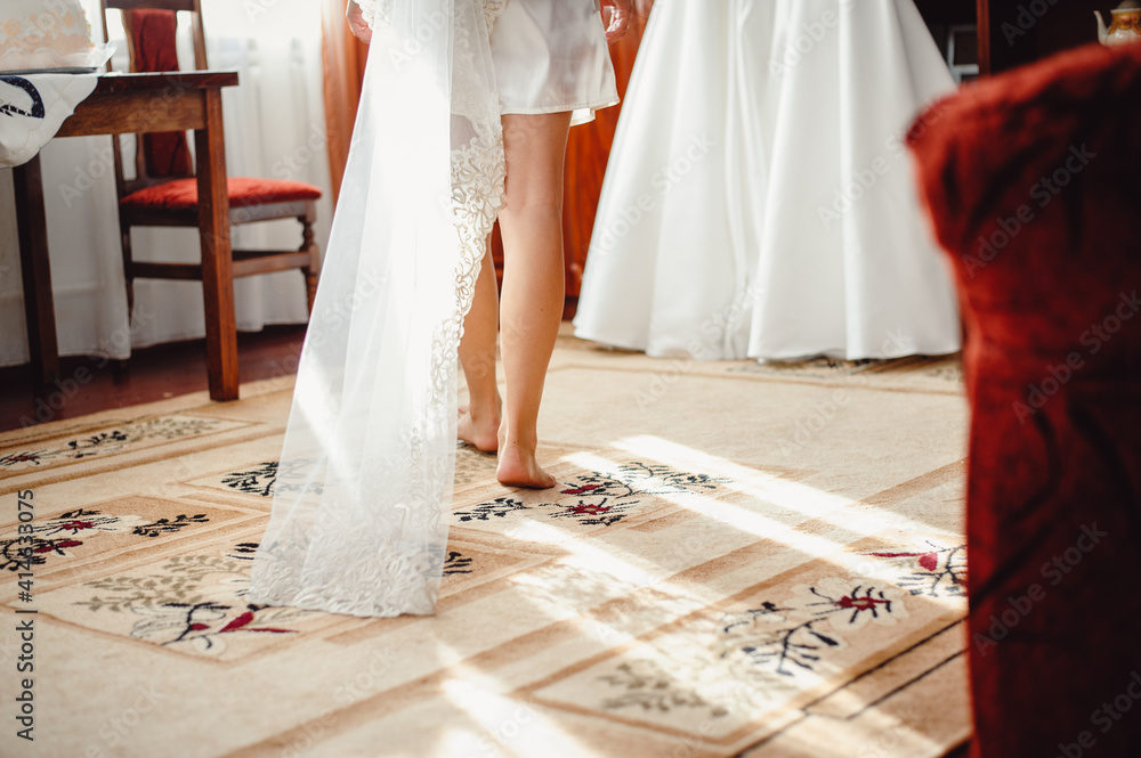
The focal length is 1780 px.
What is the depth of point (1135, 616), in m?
2.158
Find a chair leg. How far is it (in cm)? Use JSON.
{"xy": [312, 252], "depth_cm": 433.9}
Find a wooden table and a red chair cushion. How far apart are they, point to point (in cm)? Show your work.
Wooden table: pixel (213, 205), depth ≈ 386.6 cm
Red chair cushion: pixel (236, 193), depth ≈ 417.0 cm
Offset in the image plane ≈ 6.0 cm
Depth offset = 417.0 - 386.6 = 30.4 cm
Total distance = √(offset in the image plane² + depth offset²) = √(6.0² + 30.4²) = 31.0 cm
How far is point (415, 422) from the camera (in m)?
2.758
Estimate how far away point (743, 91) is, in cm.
422.4
